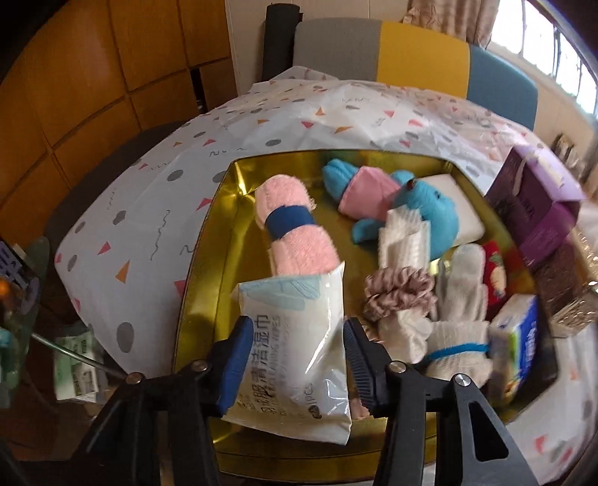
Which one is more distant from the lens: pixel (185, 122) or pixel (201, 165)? Pixel (185, 122)
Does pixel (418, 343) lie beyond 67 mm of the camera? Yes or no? Yes
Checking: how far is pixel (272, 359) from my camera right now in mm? Around 115 mm
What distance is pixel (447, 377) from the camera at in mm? Around 110 mm
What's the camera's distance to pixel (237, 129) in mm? Around 404 mm
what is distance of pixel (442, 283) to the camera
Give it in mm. Around 159 mm
